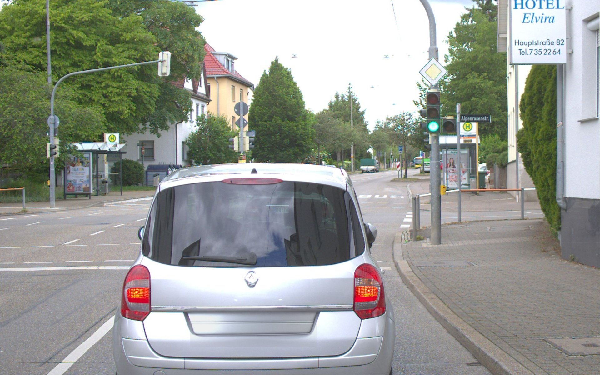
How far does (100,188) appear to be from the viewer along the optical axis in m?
52.8

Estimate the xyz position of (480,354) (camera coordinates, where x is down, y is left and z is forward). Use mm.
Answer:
(1393, -1492, 8772)

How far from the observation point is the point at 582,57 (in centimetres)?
1559

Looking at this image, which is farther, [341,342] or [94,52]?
[94,52]

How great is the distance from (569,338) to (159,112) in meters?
60.6

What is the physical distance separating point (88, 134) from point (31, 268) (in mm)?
45012

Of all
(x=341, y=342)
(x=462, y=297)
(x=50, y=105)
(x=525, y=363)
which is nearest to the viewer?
(x=341, y=342)

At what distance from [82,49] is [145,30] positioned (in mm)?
3936

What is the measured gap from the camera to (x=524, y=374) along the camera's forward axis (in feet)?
25.0

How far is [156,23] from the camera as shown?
66882 millimetres

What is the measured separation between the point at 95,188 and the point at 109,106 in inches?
176

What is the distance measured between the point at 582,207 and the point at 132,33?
50.6m

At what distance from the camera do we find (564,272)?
14657 millimetres

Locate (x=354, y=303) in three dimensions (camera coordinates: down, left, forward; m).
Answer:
(0.65, -0.31, 5.86)

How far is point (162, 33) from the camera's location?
66680 mm

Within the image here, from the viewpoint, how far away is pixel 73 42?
61986mm

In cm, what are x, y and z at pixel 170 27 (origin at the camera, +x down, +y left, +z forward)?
(-1031, 848, 7095)

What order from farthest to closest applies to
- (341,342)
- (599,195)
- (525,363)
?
(599,195), (525,363), (341,342)

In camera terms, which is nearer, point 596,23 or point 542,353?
point 542,353

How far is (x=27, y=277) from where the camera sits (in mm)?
15839

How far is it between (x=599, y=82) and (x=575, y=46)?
73 cm

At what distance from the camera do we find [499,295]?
40.5 feet
